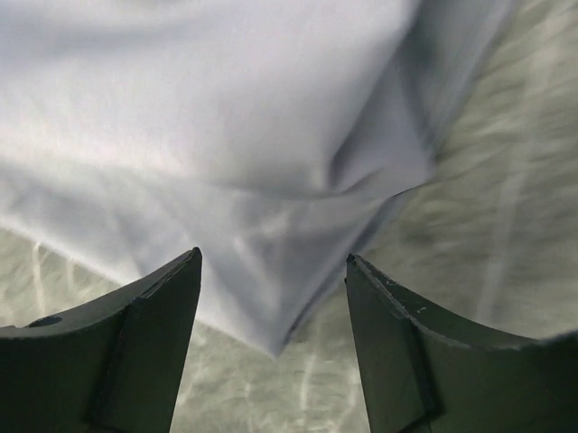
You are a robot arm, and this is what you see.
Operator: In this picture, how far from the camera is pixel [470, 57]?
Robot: Close to 16 centimetres.
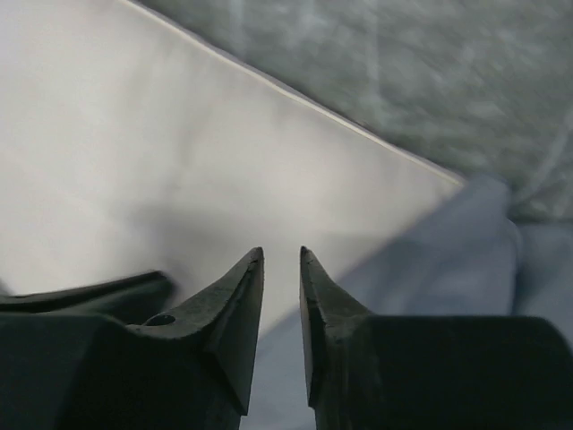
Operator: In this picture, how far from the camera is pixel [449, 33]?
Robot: Close to 24 centimetres.
